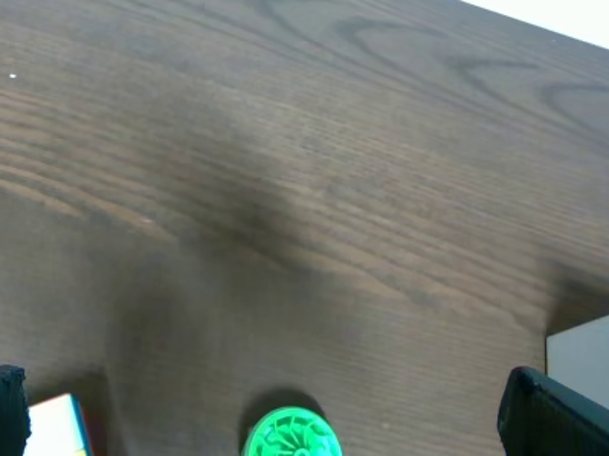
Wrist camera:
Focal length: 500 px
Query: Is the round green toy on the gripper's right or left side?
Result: The round green toy is positioned to the gripper's right.
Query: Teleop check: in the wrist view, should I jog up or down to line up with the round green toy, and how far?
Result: In the wrist view, the vertical jog that puts the tool tip in line with the round green toy is 14.6cm down.
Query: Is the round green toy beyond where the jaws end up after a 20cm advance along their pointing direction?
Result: no
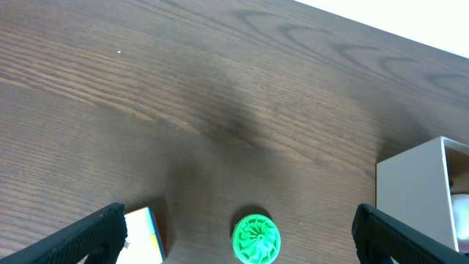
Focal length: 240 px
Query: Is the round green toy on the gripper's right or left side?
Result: The round green toy is positioned to the gripper's right.
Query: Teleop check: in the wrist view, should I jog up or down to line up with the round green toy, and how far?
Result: In the wrist view, the vertical jog that puts the tool tip in line with the round green toy is 13.6cm down.
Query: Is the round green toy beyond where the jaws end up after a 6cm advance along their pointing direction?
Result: yes
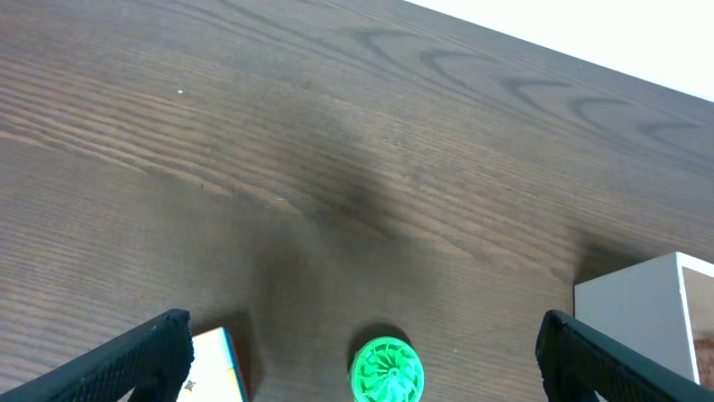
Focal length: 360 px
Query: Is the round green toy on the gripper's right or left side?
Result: The round green toy is positioned to the gripper's right.
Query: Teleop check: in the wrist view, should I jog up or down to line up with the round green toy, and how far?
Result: In the wrist view, the vertical jog that puts the tool tip in line with the round green toy is 14.3cm down.
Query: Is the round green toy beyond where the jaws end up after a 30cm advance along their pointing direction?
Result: no
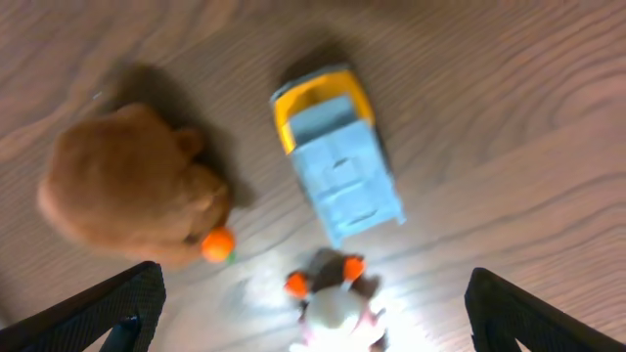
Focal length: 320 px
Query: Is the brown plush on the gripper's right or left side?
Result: The brown plush is positioned to the gripper's left.
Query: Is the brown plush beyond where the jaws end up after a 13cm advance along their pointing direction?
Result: no
